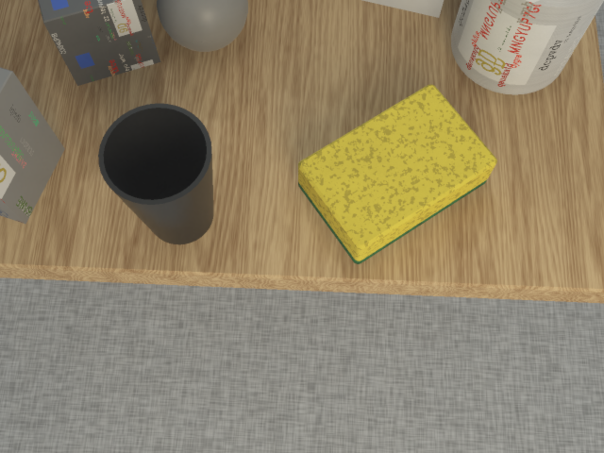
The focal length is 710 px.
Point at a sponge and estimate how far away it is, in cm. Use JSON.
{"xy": [394, 173], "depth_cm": 47.5}
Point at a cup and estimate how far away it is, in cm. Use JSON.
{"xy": [161, 169], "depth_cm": 48.2}
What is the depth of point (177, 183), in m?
0.502
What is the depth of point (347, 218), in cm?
46.3
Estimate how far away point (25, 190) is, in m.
0.483
